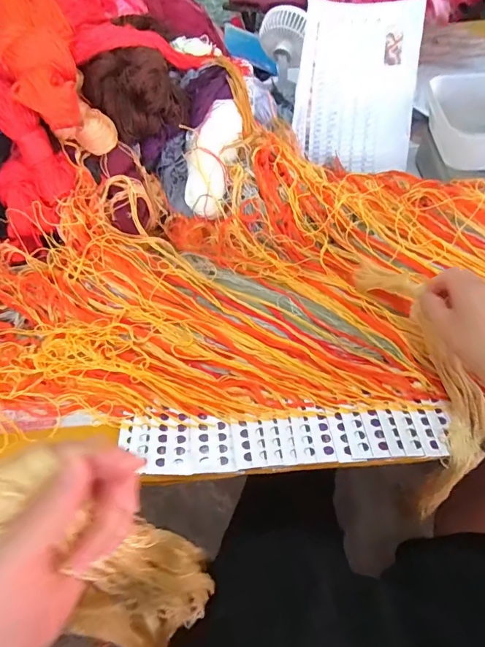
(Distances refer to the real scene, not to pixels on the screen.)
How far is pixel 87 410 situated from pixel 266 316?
9.84 inches

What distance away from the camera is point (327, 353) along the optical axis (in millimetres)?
504

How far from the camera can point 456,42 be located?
3.361ft

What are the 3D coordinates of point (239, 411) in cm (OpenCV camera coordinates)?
(-0.4, 10.1, 47.6)

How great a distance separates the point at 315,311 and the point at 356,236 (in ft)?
0.44

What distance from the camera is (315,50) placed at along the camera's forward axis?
636 mm

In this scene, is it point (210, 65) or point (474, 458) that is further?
point (210, 65)

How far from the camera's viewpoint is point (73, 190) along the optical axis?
556mm

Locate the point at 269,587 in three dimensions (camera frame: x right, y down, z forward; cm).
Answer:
(2.9, 29.1, 45.5)

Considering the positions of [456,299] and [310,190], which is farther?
[310,190]

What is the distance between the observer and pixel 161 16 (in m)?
0.78

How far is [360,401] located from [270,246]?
24.7cm

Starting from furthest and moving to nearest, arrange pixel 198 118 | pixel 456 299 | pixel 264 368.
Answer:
1. pixel 198 118
2. pixel 264 368
3. pixel 456 299

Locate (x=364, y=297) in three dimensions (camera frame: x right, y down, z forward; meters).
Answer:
(0.161, -0.034, 0.547)

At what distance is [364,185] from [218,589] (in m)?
0.57

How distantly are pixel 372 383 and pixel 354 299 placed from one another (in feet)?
0.39

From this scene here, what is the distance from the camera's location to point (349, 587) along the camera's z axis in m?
0.46

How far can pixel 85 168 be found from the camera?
0.56 m

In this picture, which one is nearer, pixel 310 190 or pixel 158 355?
pixel 158 355

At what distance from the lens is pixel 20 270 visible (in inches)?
22.67

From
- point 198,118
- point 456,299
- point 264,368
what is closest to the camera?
point 456,299

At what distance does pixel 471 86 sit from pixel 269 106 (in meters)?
0.32

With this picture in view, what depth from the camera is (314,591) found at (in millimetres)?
442
